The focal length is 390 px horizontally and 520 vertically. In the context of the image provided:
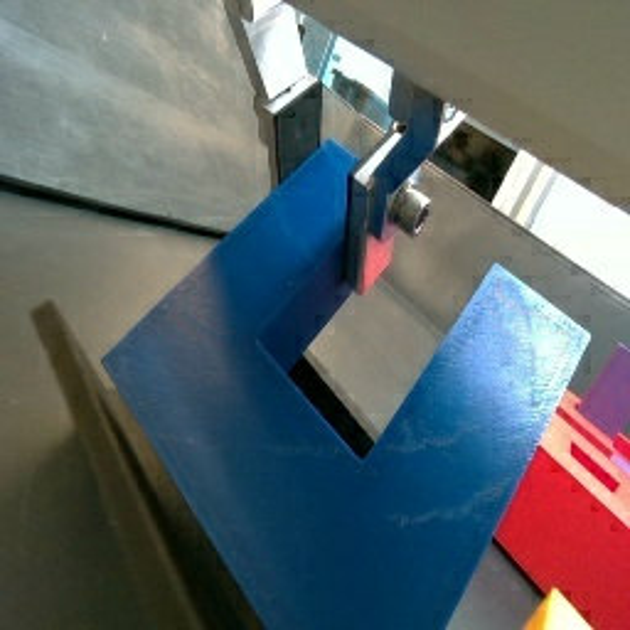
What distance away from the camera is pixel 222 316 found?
0.11 m

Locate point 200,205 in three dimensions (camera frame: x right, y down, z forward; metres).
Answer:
(-0.094, -0.072, 0.335)

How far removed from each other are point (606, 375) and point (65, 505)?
0.39 metres

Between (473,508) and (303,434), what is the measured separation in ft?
0.14

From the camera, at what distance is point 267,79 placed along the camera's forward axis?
0.12 m

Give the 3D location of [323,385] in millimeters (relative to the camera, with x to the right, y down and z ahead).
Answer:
(6, 20, 147)

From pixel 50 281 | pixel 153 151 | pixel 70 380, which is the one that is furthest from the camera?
pixel 153 151

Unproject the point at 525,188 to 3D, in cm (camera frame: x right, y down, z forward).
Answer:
(31.5, -13.8, 55.3)

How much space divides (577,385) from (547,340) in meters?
0.44

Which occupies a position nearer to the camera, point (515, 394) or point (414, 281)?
point (515, 394)

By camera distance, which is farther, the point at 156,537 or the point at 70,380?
the point at 70,380

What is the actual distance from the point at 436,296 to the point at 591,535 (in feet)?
1.20

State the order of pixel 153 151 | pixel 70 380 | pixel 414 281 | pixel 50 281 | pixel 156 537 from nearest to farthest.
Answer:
pixel 156 537 → pixel 70 380 → pixel 50 281 → pixel 153 151 → pixel 414 281

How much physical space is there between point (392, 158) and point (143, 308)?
0.16 metres

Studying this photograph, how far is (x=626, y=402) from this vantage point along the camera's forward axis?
319 millimetres

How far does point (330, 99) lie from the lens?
0.57 m

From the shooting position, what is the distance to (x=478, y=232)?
1.720 ft

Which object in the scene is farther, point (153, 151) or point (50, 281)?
point (153, 151)

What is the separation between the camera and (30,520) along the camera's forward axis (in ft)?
0.36

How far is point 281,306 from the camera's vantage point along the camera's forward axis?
0.381 ft

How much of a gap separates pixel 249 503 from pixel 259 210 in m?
0.07

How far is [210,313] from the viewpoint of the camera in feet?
0.38

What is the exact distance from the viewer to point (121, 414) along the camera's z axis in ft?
0.47
